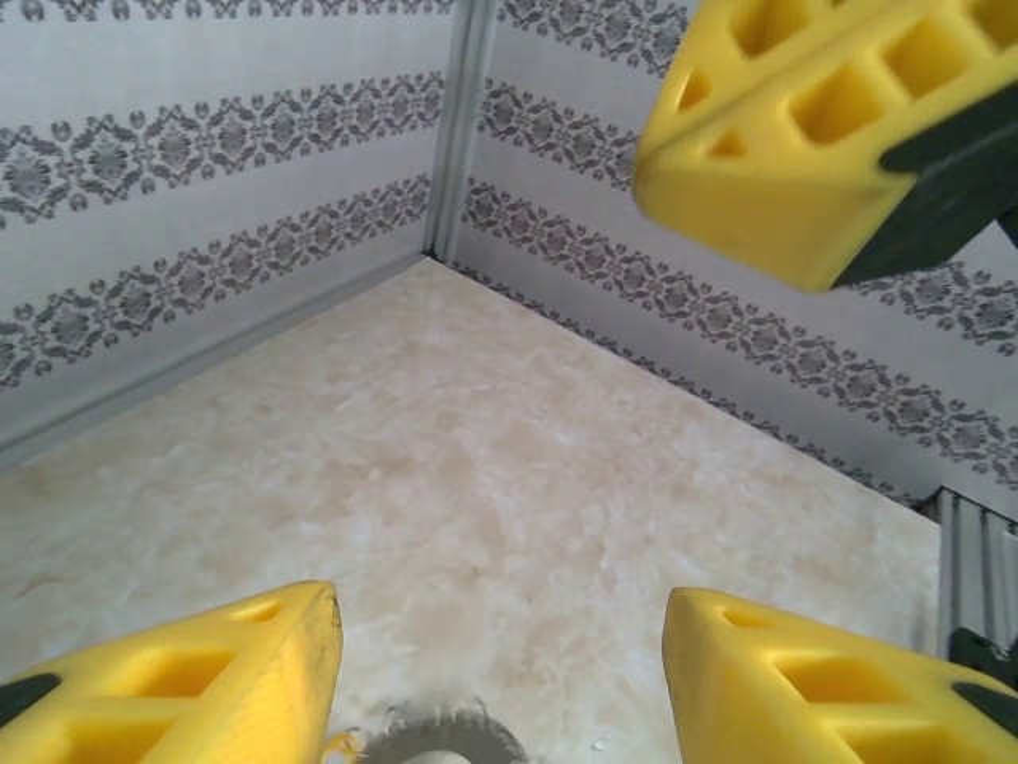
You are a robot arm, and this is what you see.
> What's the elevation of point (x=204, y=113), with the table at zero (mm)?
It's 228 mm up.
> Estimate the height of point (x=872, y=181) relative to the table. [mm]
Its height is 412 mm.
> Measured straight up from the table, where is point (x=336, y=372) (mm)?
Its height is 0 mm.
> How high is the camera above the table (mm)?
It's 434 mm up.
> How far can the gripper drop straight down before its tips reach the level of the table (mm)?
The tips are 350 mm up.
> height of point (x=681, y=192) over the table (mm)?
Its height is 400 mm.
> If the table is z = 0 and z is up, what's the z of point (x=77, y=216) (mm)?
It's 164 mm up.
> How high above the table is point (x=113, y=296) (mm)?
It's 84 mm up.
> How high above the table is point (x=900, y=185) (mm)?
Its height is 413 mm.
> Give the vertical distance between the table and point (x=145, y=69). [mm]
It's 267 mm up.
